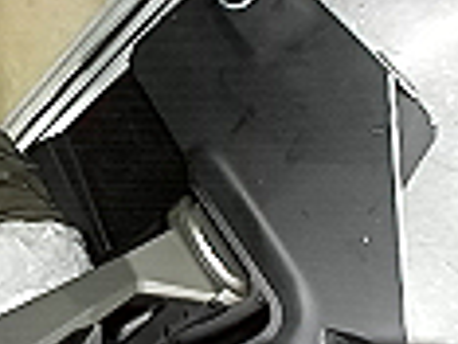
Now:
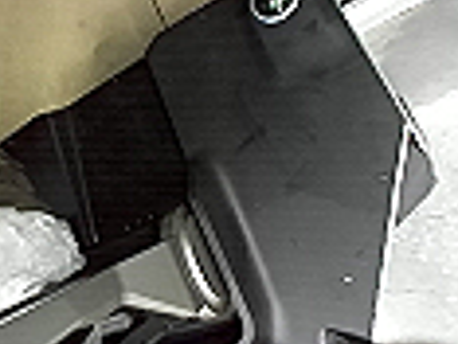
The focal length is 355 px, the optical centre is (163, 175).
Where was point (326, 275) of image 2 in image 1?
[345, 240]
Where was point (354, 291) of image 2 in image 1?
[375, 250]
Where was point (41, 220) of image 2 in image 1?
[52, 230]
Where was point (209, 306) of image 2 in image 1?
[232, 290]
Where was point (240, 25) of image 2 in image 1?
[211, 16]
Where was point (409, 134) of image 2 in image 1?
[394, 83]
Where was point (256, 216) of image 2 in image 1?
[262, 195]
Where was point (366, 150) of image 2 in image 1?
[356, 107]
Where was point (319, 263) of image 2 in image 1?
[334, 229]
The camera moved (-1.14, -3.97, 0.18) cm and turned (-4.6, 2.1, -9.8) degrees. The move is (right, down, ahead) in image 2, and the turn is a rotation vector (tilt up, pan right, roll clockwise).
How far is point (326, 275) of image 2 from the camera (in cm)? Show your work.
In image 1: (345, 240)
Lens distortion: small
Without the rotation = (345, 240) rotated by (4.6, -2.1, 9.8) degrees = (316, 238)
Shift in y = 238 − 275 = -37 px
Pixels from centre = 238 − 175 = 63 px
Depth = (focal length × move down − pixels from centre × move ahead) / shift = (355 × (-3.97) − 63 × 0.18) / (-37) = (-1409.35 − 11.34) / (-37) = -1420.69 / (-37) = 38.4 cm
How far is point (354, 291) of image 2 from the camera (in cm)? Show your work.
In image 1: (375, 250)
Lens distortion: small
Without the rotation = (375, 250) rotated by (4.6, -2.1, 9.8) degrees = (342, 252)
Shift in y = 252 − 291 = -39 px
Pixels from centre = 252 − 175 = 77 px
Depth = (focal length × move down − pixels from centre × move ahead) / shift = (355 × (-3.97) − 77 × 0.18) / (-39) = (-1409.35 − 13.86) / (-39) = -1423.21 / (-39) = 36.5 cm
